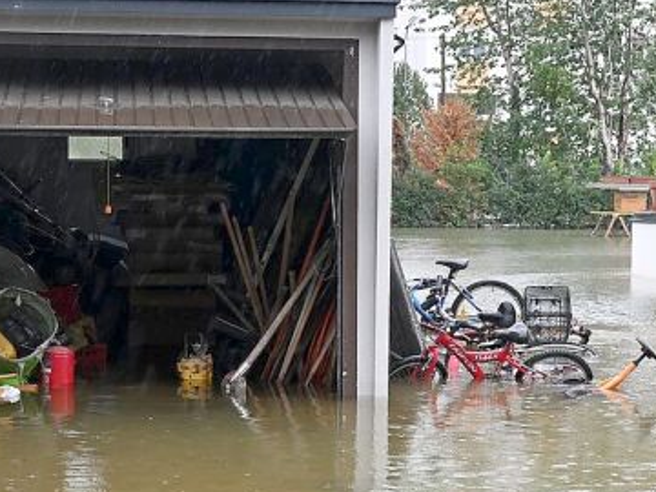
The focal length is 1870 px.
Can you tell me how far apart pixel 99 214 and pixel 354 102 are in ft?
22.2

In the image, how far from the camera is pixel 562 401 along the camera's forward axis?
1246 centimetres

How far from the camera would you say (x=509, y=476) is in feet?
30.9

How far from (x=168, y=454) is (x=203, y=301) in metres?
6.13

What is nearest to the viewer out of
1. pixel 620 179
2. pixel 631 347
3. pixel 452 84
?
pixel 631 347

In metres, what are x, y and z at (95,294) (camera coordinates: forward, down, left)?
(16.53, 0.42, 2.01)

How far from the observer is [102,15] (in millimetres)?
11955

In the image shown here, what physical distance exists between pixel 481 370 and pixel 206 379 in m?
2.08

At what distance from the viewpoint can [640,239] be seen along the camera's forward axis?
2462 cm

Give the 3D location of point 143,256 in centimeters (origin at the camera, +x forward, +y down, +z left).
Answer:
(1624, 9, 158)

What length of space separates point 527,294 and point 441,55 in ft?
103

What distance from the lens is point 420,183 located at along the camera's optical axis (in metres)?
38.1

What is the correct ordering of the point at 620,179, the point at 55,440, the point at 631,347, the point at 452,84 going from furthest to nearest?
the point at 452,84
the point at 620,179
the point at 631,347
the point at 55,440

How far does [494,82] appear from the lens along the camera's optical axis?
4433 centimetres

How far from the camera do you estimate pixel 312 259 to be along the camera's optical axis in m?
13.6

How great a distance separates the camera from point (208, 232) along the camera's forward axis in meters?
16.1

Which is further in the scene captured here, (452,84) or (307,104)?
(452,84)

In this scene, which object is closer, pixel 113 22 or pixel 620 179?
pixel 113 22

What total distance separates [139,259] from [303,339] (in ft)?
10.4

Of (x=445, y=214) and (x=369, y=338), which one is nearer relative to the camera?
(x=369, y=338)

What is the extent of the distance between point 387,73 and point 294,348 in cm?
219

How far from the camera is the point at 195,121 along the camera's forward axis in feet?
38.8

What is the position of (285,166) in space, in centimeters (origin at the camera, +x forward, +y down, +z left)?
(1468, -62, 33)
